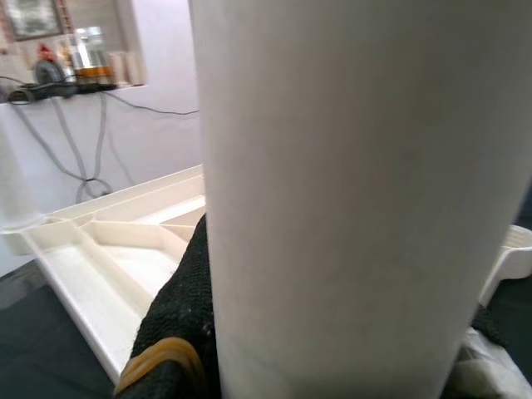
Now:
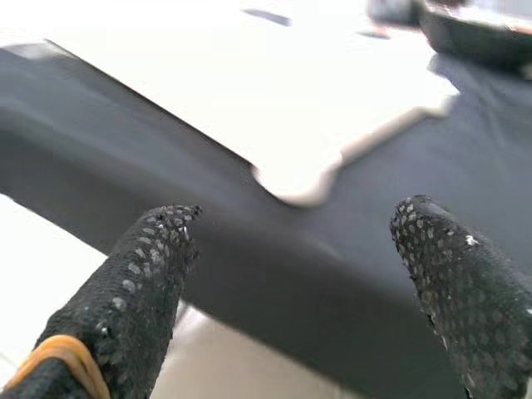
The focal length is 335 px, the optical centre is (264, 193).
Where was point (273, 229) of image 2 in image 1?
out of view
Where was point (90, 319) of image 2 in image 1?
on the gripper
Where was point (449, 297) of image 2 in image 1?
on the gripper
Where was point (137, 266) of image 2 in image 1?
on the gripper
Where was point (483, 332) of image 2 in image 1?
on the gripper
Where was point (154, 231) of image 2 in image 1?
on the gripper
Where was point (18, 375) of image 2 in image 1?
on the gripper
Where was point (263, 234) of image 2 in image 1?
out of view
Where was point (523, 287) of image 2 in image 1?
on the gripper
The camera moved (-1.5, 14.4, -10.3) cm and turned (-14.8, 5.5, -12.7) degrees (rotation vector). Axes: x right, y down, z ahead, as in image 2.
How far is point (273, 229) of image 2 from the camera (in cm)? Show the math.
Match in image 1: out of view, so can't triangulate
Depth ~ 21.3 cm
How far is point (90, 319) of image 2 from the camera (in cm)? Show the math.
Match in image 1: it moves with the camera, so can't triangulate
Depth ~ 5.6 cm
